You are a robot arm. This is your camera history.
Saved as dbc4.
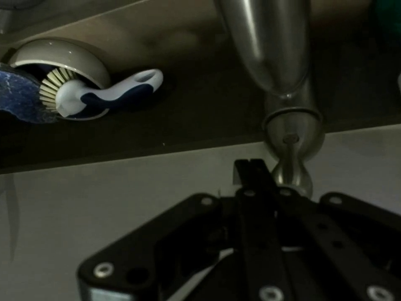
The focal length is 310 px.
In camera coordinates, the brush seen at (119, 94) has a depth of 382 millimeters.
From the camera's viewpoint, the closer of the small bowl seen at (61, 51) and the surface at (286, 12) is the surface at (286, 12).
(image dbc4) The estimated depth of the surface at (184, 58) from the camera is 399 millimeters.
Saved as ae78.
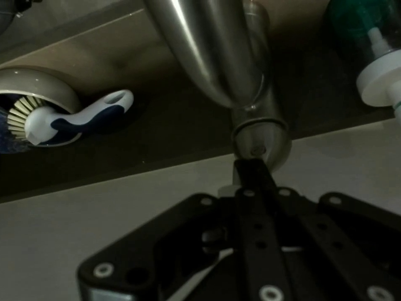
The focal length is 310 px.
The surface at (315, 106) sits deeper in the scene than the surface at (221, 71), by 219 millimeters.
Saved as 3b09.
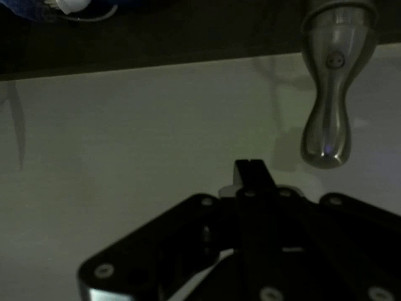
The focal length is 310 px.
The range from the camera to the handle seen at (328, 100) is 186 millimeters.
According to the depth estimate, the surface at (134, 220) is 359 millimeters from the camera.
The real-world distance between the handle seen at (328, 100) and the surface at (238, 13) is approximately 211 millimeters.
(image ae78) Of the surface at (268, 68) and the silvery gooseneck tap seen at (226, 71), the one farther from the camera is the surface at (268, 68).
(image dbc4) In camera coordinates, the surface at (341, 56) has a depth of 356 millimeters.
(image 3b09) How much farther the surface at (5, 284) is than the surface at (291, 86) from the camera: 71 millimeters.
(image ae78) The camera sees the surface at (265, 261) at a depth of 80 millimeters.
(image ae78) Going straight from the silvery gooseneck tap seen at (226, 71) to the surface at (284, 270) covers 86 millimeters.
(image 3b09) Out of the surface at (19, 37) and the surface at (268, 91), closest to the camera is the surface at (268, 91).
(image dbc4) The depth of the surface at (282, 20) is 115 millimeters.
